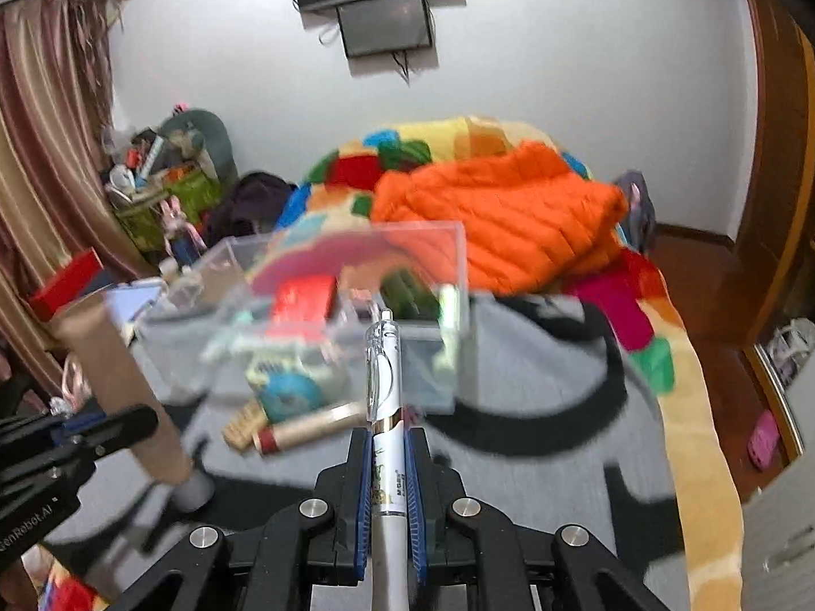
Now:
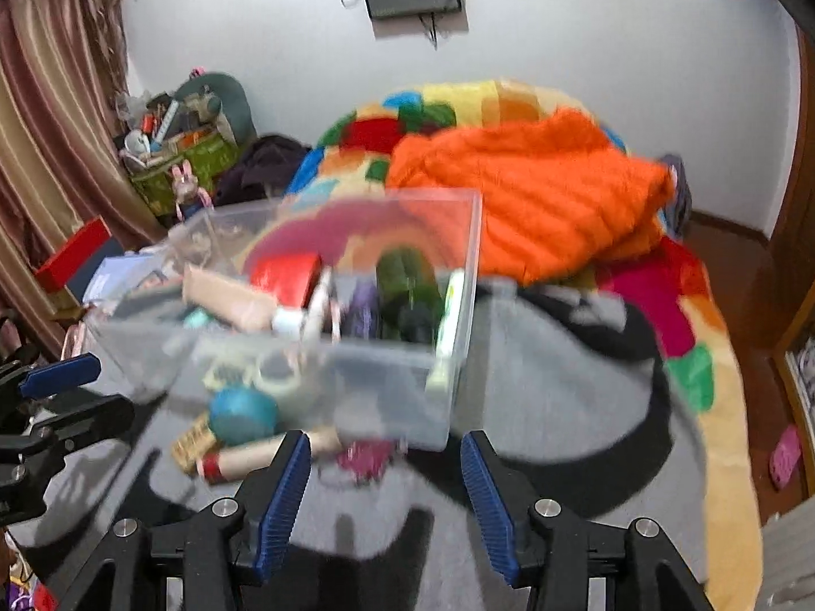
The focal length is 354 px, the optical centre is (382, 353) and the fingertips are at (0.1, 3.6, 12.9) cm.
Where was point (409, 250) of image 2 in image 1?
[405, 271]
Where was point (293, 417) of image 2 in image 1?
[332, 395]
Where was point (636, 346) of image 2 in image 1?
[592, 331]
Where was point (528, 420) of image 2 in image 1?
[511, 388]
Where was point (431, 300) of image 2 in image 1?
[431, 305]
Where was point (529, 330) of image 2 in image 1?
[506, 325]
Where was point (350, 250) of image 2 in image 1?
[345, 278]
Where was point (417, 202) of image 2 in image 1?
[402, 233]
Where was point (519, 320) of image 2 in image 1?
[498, 318]
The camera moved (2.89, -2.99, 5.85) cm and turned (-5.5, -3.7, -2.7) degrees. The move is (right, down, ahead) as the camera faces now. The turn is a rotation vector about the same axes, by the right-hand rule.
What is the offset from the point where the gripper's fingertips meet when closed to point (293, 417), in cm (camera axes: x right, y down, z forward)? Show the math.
Same point in image 1: (332, 395)
Lens distortion: small
Corrected for the turn = (332, 395) rotated by (5.5, 3.7, 2.7) degrees = (354, 359)
Parallax in x = 354 - 293 = 61 px
Pixels from centre = 354 - 382 = -28 px
Depth = (focal length * move right - pixels from centre * move ahead) / parallax = (354 * 2.89 - (-28) * 5.85) / 61 = (1023.06 - (-163.8)) / 61 = 1186.86 / 61 = 19.5 cm
Right of the camera ~ -5.1 cm
Down from the camera ~ 3.6 cm
Offset = (right, down, depth) - fingertips = (-5.1, 3.6, 19.5) - (0.1, 3.6, 12.9) = (-5.2, 0.0, 6.6) cm
Between the fingers? no
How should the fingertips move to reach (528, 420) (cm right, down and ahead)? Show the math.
Same point in image 1: (511, 388)
Lens distortion: small
Corrected for the turn = (511, 388) rotated by (5.5, 3.7, 2.7) degrees = (536, 361)
Parallax in y = 361 - 420 = -59 px
Pixels from centre = 361 - 353 = 8 px
Depth = (focal length * move down - pixels from centre * move ahead) / parallax = (354 * (-2.99) - 8 * 5.85) / (-59) = (-1058.46 - 46.8) / (-59) = -1105.26 / (-59) = 18.7 cm
Right of the camera ~ 8.4 cm
Down from the camera ~ 3.9 cm
Offset = (right, down, depth) - fingertips = (8.4, 3.9, 18.7) - (0.1, 3.6, 12.9) = (8.3, 0.3, 5.8) cm
Between the fingers? no
